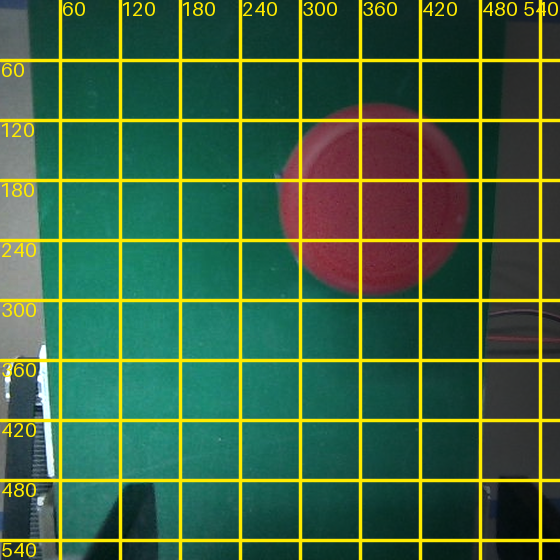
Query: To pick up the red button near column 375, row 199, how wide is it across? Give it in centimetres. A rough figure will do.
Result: 6 centimeters.
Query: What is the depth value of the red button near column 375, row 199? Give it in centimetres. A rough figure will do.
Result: 16 centimeters.
